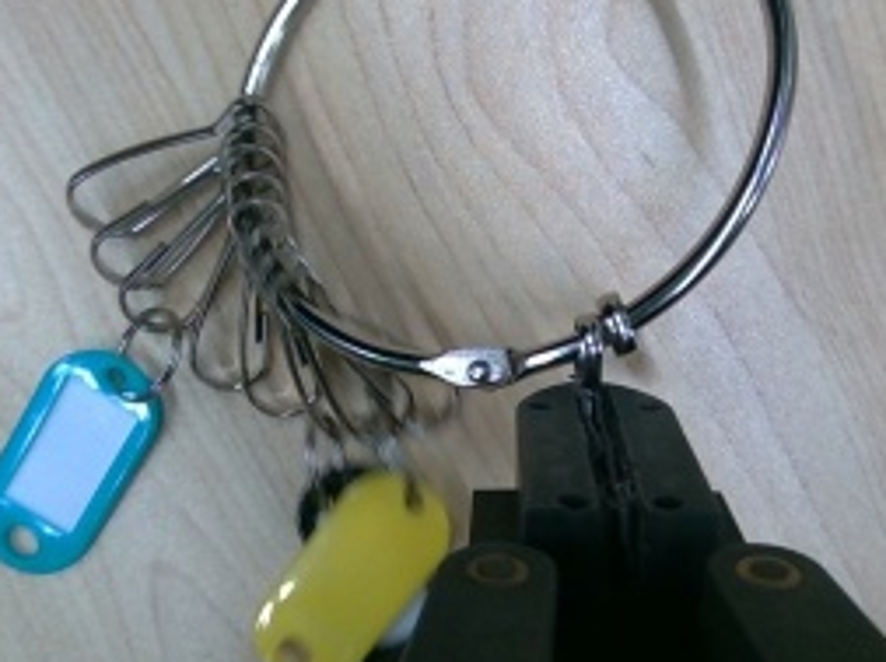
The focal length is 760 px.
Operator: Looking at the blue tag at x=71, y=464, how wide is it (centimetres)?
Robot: Roughly 2.2 cm.
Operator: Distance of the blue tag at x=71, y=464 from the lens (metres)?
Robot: I'd say 0.139 m.
